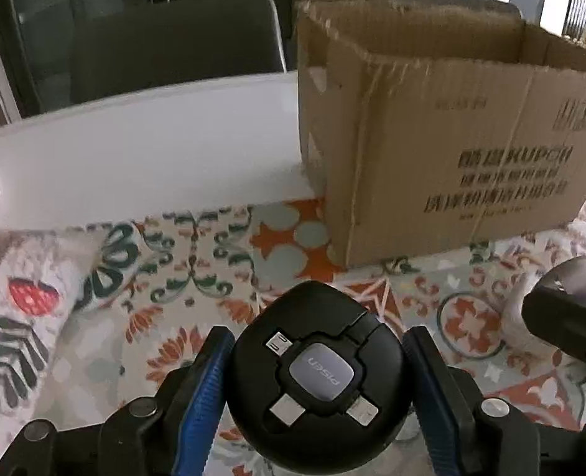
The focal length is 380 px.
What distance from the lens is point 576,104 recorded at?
18.6cm

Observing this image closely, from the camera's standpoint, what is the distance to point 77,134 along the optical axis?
442 mm

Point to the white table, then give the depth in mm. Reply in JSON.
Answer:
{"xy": [148, 145], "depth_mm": 401}

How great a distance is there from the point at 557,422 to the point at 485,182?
0.163 m

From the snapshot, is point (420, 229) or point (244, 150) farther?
point (244, 150)

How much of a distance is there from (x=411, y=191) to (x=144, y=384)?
0.658 feet

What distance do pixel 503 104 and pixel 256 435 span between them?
0.660 ft

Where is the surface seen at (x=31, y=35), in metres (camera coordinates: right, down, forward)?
(-1.091, -0.823, 1.134)

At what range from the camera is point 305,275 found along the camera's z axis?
10.51 inches

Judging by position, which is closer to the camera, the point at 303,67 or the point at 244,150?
the point at 303,67

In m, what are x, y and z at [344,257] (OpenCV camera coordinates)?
(0.035, 0.013, 0.257)

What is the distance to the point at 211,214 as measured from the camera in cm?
31.4

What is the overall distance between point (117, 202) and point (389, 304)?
0.257 meters

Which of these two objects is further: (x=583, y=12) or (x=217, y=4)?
(x=583, y=12)

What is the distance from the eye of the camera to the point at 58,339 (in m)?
0.231

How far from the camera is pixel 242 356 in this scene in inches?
4.08

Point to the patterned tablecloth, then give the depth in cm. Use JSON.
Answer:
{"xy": [211, 264], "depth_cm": 27.7}

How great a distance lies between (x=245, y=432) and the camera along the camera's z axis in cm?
9.5

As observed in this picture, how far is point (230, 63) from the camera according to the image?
0.548 meters
